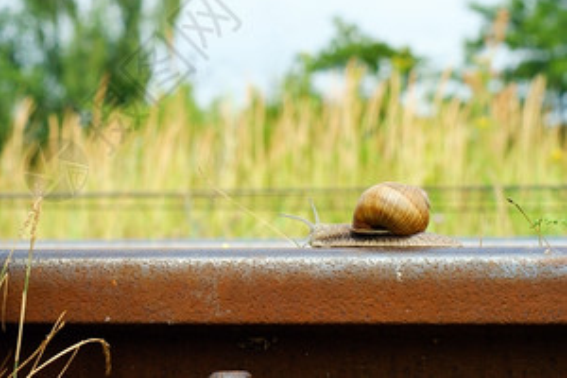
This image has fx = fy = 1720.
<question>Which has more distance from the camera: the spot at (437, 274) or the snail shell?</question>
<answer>snail shell</answer>
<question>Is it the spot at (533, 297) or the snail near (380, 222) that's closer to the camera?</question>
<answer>spot at (533, 297)</answer>
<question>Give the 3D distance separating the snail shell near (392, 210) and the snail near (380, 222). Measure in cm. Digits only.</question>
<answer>1.0</answer>
